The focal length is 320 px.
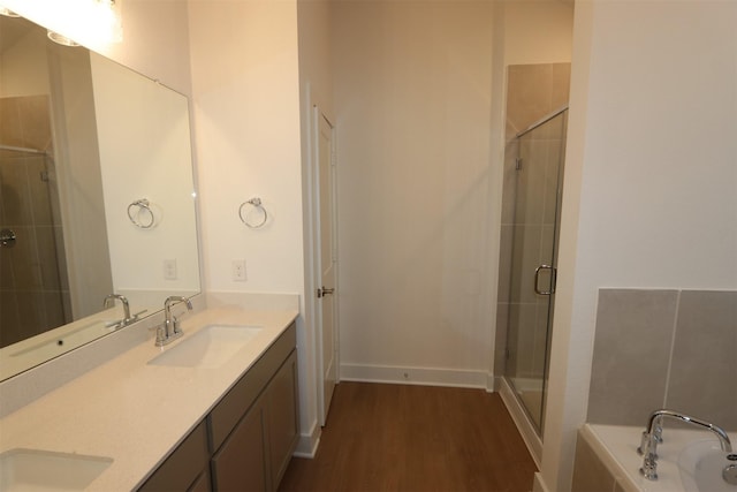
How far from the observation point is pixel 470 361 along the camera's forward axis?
2.75 metres

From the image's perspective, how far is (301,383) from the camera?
1.89 metres

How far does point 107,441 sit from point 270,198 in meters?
1.23

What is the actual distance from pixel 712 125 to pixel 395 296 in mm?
2063

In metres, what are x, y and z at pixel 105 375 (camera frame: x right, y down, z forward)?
(-0.97, 0.47, 1.19)

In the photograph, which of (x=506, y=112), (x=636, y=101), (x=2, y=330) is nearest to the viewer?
(x=2, y=330)

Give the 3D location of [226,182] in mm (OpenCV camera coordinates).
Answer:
(-805, -358, 1828)

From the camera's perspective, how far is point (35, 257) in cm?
106

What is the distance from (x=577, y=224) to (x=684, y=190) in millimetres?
407

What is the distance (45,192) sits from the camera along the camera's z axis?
1.09 m

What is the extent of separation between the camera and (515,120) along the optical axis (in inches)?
95.4

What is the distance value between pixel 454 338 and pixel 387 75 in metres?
2.21

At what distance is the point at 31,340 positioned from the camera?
1.04 m

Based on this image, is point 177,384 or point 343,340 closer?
point 177,384

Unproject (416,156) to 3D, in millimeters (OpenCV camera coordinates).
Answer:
(386, -726, 2613)

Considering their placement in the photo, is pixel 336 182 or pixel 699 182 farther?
pixel 336 182

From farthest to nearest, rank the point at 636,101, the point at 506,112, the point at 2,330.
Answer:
the point at 506,112 → the point at 636,101 → the point at 2,330

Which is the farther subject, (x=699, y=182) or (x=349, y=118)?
(x=349, y=118)

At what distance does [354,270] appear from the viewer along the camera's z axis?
2754mm

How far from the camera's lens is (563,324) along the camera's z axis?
1448mm

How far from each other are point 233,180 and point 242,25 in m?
0.81

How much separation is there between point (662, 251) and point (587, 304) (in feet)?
1.16

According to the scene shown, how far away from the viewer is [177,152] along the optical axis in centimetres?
172
